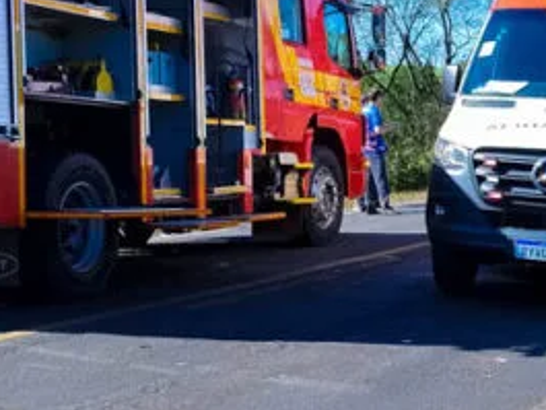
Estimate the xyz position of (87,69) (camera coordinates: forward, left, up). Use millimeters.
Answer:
(9676, 1313, 1002)

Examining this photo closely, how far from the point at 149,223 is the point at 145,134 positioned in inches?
63.2

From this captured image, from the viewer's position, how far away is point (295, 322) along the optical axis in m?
8.19

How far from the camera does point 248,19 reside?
11.6m

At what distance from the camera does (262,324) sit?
320 inches

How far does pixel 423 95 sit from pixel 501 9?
2765 centimetres

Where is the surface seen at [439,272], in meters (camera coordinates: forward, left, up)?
(9.15, -1.24, -0.51)

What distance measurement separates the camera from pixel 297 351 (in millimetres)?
7173

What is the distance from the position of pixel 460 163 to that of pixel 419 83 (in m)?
29.7

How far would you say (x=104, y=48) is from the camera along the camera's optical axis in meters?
9.75

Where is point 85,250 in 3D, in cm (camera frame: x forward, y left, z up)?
(953, 131, -33)

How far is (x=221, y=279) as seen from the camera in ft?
35.0

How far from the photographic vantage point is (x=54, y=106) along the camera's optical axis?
9584 millimetres

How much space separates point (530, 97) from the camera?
357 inches

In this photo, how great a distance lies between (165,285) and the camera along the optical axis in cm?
1030
